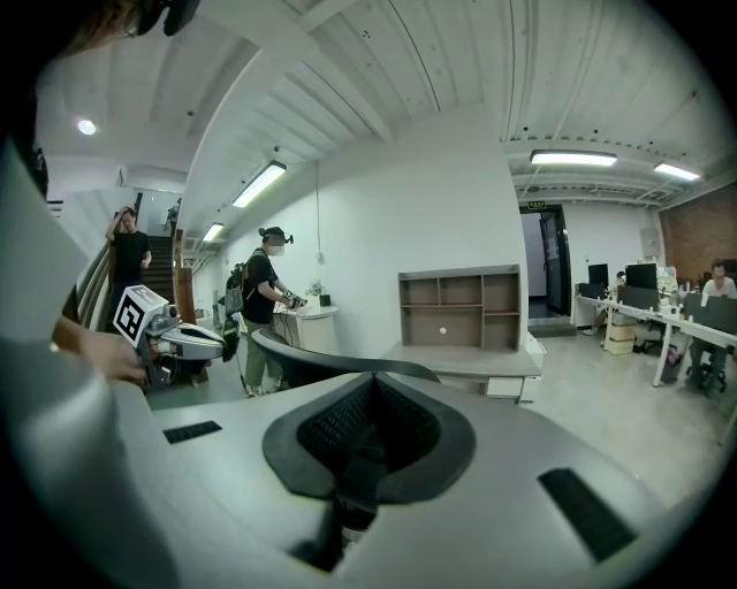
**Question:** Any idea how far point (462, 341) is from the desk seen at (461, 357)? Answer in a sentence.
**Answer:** Going straight from point (462, 341) to the desk seen at (461, 357) covers 22 cm.

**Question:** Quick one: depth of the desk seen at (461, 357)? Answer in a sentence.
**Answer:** The distance between the lens and the desk seen at (461, 357) is 110 cm.

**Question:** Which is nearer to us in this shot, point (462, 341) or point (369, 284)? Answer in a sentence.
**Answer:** Weighing point (462, 341) against point (369, 284) for camera distance, the nearer is point (462, 341).

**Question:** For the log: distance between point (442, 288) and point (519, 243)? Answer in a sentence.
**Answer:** Measured in 3D, the distance from point (442, 288) to point (519, 243) is 71 cm.

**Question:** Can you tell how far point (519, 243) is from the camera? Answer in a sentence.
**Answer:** Point (519, 243) sits 106 cm from the camera.

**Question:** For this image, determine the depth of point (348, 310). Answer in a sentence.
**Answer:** Point (348, 310) lies at roughly 190 cm from the camera.

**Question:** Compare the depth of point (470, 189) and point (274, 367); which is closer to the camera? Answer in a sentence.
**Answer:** Of point (470, 189) and point (274, 367), the camera is closer to point (470, 189).

